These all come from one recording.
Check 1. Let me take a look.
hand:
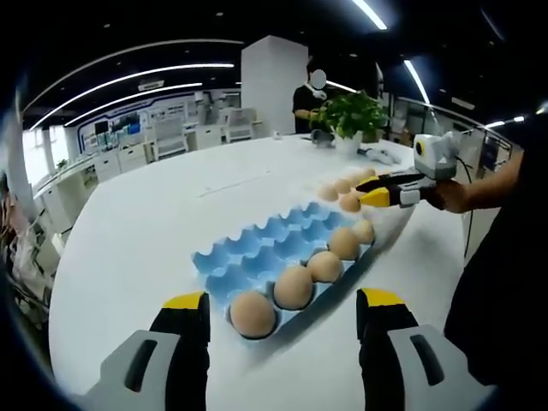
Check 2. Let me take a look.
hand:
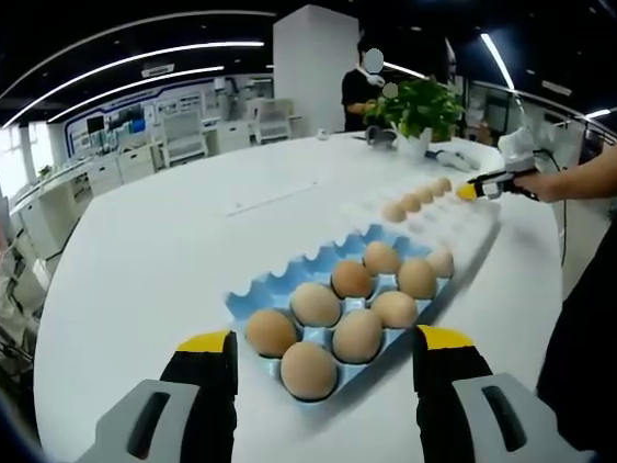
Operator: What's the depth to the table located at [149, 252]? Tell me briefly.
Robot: 34.8 centimeters from the camera.
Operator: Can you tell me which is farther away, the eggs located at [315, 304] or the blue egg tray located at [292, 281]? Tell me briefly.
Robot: The blue egg tray.
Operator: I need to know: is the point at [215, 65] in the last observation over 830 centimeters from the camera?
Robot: No.
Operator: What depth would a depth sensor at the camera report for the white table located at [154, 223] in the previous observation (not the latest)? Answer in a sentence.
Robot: The white table located at [154, 223] in the previous observation (not the latest) sits about 33.1 centimeters away.
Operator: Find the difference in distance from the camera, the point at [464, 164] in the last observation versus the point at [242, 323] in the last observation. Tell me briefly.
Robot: Looks like 47.0 centimeters.
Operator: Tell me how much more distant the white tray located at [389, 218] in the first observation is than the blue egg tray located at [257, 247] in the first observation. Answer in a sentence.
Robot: I'd say 10.2 centimeters.
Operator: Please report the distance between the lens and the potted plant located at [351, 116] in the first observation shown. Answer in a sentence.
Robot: I'd estimate 69.7 centimeters.
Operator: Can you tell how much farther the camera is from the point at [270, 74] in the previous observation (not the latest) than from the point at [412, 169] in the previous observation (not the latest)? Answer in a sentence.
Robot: My estimate is 236.3 centimeters.
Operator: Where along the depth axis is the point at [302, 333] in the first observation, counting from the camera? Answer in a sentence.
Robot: I'd estimate 16.1 centimeters.
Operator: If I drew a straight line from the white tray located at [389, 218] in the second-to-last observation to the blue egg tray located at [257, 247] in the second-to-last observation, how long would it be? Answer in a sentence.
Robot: I'd say 29.3 centimeters.
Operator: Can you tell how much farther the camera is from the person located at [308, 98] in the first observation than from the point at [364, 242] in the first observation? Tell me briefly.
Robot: by 112.0 centimeters
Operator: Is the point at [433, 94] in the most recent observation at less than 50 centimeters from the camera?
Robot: No.
